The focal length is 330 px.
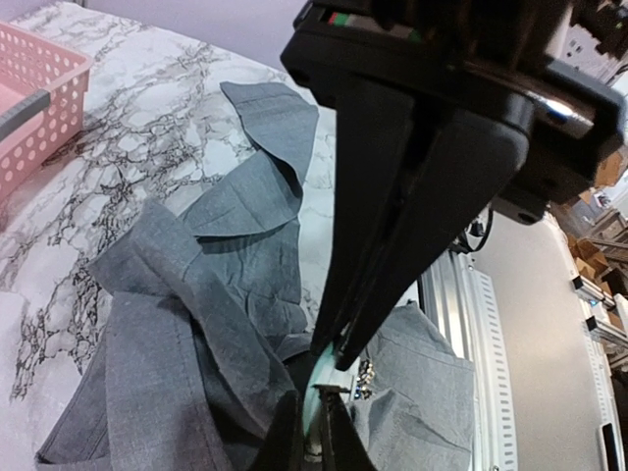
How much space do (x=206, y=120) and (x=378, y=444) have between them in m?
0.37

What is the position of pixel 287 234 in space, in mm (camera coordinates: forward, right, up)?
(310, -22, -3)

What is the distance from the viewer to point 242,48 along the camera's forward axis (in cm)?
52.8

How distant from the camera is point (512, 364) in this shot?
367 mm

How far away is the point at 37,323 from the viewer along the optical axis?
0.17 meters

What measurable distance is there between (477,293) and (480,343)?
0.08 meters

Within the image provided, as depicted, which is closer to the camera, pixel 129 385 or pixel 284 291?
pixel 129 385

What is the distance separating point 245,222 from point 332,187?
139mm

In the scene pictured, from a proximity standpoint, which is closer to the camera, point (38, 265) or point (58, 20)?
point (38, 265)

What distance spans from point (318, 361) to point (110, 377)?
0.09 meters

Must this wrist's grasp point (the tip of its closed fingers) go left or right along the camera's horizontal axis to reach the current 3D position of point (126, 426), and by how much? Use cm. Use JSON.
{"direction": "left", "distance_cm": 7.4}

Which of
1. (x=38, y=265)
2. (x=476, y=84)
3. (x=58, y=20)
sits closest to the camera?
(x=476, y=84)

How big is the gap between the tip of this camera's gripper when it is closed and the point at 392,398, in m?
0.17

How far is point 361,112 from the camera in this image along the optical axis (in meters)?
0.08

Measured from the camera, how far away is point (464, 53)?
2.63 inches

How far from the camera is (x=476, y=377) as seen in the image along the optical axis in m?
0.33

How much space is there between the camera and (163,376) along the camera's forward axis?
0.12 m

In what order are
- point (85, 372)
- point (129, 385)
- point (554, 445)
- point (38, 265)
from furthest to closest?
point (554, 445) > point (38, 265) > point (85, 372) > point (129, 385)

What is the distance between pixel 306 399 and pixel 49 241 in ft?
0.79

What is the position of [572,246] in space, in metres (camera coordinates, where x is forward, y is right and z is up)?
(2.342, 2.312, -0.142)

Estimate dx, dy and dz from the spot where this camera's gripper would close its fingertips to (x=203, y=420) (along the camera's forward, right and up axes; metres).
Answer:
(0.019, -0.042, -0.021)

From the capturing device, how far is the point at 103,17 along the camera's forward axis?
1.374 ft

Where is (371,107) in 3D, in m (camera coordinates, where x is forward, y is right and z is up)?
(0.075, 0.014, 0.029)

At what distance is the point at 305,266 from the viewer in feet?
0.99

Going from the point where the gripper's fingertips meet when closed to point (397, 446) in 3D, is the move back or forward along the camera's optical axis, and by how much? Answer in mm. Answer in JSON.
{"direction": "forward", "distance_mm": 120}

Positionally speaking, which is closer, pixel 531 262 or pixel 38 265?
pixel 38 265

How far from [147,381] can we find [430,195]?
0.13 m
